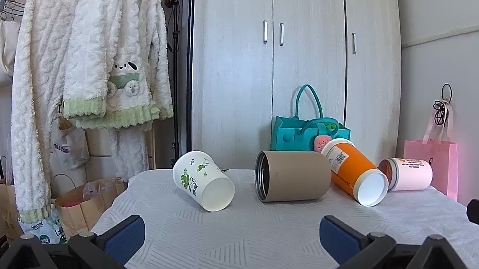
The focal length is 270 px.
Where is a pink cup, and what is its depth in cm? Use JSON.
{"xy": [405, 174], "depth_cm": 41.7}
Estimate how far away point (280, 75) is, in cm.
108.9
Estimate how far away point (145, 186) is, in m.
0.43
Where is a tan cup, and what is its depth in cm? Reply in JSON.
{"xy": [285, 176], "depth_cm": 36.8}
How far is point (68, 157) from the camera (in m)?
1.13
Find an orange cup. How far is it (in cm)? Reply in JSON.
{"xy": [355, 173], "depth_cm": 38.8}
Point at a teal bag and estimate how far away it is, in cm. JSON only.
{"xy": [294, 133], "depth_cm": 94.3}
